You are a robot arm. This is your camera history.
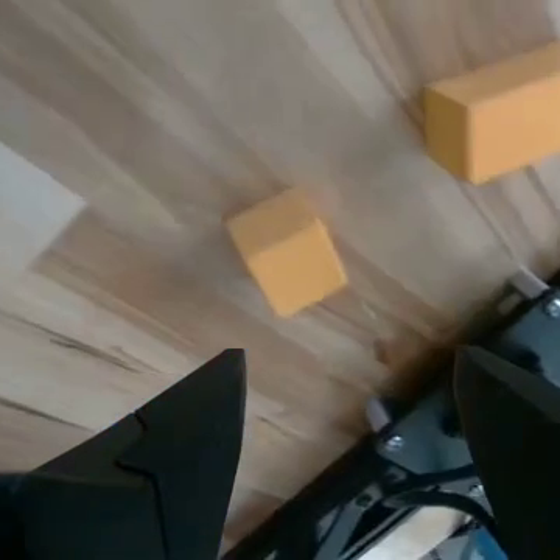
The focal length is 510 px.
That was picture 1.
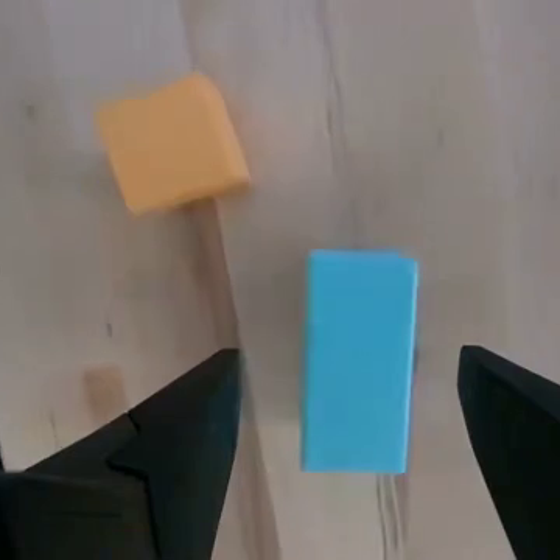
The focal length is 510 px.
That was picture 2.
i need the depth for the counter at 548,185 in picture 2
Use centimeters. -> 15.6
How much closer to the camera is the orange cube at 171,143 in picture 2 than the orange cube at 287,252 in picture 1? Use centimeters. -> 4.0
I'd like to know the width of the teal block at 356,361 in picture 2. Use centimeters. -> 2.9
